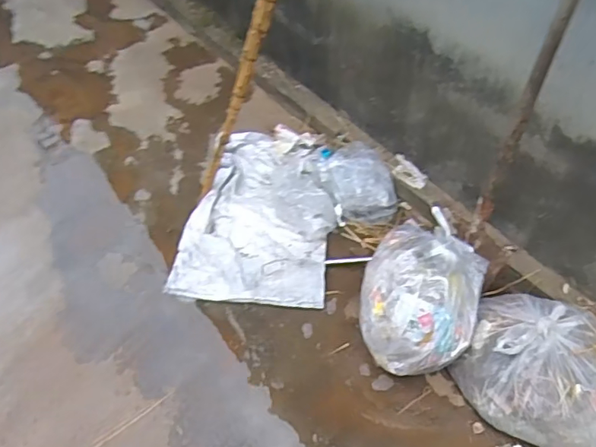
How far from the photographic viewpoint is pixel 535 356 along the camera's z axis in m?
1.288

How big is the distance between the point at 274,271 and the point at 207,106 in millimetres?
1039

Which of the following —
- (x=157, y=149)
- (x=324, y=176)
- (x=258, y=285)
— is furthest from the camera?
(x=157, y=149)

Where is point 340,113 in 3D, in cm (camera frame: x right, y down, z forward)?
(16.8, -43.1, 204.2)

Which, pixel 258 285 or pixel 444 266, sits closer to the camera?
pixel 444 266

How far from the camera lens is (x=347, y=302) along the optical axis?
5.280ft

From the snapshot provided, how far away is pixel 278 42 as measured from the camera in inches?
86.53

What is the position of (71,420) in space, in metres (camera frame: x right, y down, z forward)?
(-0.623, 0.541, 1.434)

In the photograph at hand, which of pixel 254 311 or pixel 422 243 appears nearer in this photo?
pixel 422 243

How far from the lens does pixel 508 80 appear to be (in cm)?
131.0

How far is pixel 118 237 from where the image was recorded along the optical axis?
184.6cm

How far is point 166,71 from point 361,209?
54.09 inches

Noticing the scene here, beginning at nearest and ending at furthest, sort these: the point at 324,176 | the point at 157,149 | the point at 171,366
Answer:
1. the point at 171,366
2. the point at 324,176
3. the point at 157,149

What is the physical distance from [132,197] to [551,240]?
1462 mm

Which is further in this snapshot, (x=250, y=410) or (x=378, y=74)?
(x=378, y=74)

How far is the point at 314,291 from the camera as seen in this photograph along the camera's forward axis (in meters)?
1.618

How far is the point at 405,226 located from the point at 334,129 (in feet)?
2.131

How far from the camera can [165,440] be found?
4.503 feet

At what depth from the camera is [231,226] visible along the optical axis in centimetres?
182.4

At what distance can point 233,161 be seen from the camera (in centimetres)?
200.4

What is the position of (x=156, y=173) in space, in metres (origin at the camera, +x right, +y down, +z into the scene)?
(-0.560, -0.198, 2.068)

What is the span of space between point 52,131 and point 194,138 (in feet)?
2.249

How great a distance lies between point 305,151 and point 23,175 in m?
1.198
